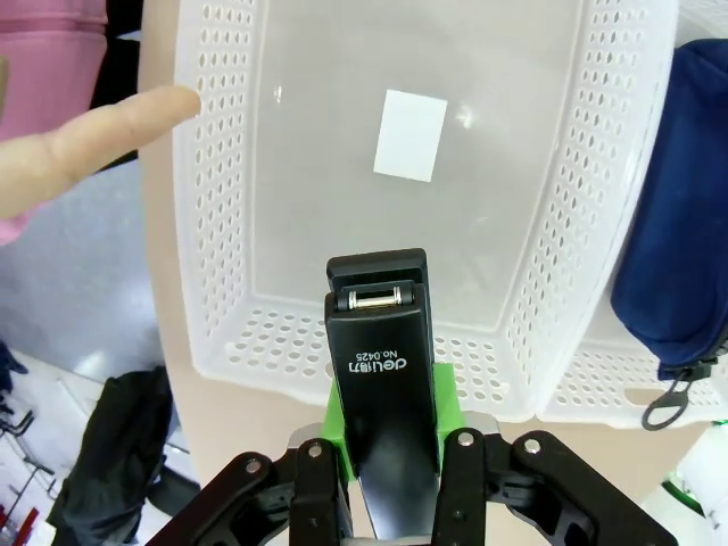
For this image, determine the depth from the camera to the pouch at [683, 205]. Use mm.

approx. 198 millimetres

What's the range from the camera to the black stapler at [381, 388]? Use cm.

approx. 11.4 centimetres

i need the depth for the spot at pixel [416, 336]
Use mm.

approx. 110 millimetres

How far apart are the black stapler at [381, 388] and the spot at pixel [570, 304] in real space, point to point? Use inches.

approx. 5.5 inches

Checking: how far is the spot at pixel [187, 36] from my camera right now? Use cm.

approx. 14.9 centimetres

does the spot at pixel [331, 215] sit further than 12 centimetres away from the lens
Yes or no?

yes

